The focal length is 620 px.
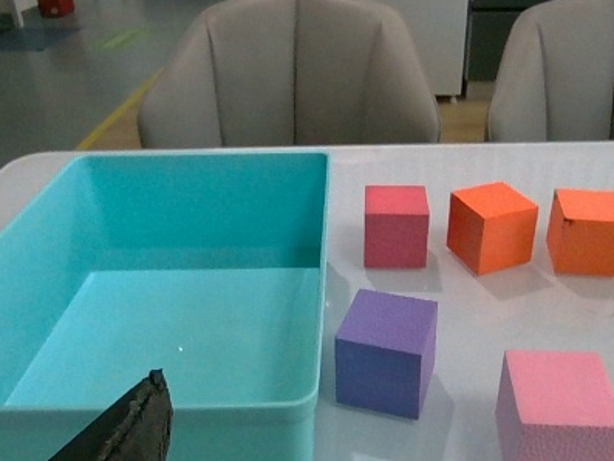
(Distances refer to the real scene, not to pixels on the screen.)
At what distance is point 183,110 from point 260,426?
2.572ft

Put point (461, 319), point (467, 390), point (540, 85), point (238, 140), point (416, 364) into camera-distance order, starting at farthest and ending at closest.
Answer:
point (238, 140)
point (540, 85)
point (461, 319)
point (467, 390)
point (416, 364)

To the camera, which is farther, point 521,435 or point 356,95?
point 356,95

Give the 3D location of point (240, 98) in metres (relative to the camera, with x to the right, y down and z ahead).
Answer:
(-0.111, -0.224, 1.061)

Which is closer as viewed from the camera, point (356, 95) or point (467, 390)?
point (467, 390)

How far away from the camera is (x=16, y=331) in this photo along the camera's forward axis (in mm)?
474

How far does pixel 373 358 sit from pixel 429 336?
1.58 inches

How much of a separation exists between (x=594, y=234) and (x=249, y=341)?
0.31 m

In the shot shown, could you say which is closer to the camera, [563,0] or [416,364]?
[416,364]

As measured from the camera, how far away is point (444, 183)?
0.75 metres

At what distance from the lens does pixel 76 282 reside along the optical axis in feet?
1.87

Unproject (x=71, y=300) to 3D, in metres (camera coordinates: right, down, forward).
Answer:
(-0.208, 0.063, 0.562)

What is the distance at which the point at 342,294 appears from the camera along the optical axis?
555 millimetres

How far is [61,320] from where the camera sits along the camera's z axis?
53.8 centimetres

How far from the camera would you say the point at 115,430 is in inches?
3.33

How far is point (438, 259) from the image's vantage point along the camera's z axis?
59.9 centimetres

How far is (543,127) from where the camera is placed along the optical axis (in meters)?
0.99

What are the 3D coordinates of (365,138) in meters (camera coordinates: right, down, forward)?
(0.097, -0.150, 1.010)

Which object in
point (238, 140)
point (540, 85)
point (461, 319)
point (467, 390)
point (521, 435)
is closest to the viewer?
point (521, 435)

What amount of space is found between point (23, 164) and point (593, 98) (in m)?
0.88

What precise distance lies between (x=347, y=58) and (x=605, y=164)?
17.57 inches

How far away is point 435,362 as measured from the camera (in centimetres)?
47.1

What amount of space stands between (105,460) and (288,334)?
0.43 meters
